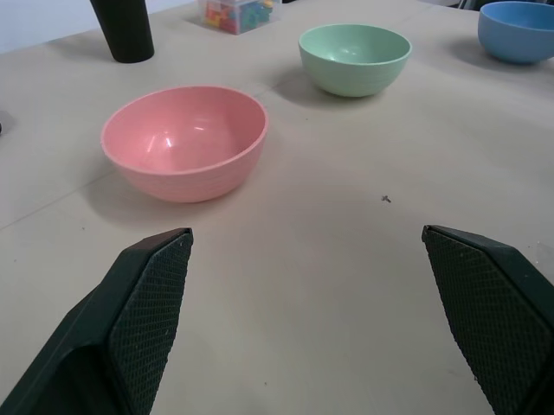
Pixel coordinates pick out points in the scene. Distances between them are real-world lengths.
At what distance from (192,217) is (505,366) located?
0.25 m

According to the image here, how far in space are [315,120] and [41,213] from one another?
28.5 cm

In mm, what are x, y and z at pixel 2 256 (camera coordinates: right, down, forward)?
(-214, 37, 261)

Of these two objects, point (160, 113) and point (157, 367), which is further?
point (160, 113)

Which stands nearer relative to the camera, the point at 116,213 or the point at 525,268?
the point at 525,268

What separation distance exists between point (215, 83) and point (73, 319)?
0.44 metres

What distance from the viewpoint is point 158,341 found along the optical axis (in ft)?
0.24

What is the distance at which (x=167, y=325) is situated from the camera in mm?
79

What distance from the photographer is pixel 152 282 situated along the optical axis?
0.07 metres

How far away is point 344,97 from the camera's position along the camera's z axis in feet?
1.38

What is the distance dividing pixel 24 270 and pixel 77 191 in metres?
0.09

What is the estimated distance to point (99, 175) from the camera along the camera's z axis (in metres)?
0.33

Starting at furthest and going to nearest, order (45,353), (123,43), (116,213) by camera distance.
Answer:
1. (123,43)
2. (116,213)
3. (45,353)

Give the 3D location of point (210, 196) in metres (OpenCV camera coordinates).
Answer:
(-0.053, -0.010, 0.275)

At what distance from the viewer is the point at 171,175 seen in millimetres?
239

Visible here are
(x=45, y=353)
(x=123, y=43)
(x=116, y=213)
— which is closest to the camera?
(x=45, y=353)

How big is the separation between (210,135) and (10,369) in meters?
0.24

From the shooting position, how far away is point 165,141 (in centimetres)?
33.4

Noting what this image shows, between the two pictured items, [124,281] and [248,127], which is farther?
[248,127]

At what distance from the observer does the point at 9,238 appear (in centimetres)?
27.4

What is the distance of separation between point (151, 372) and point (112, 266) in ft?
0.08

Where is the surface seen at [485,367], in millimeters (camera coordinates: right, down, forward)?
(45, 34, 73)

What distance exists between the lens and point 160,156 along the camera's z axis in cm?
32.6
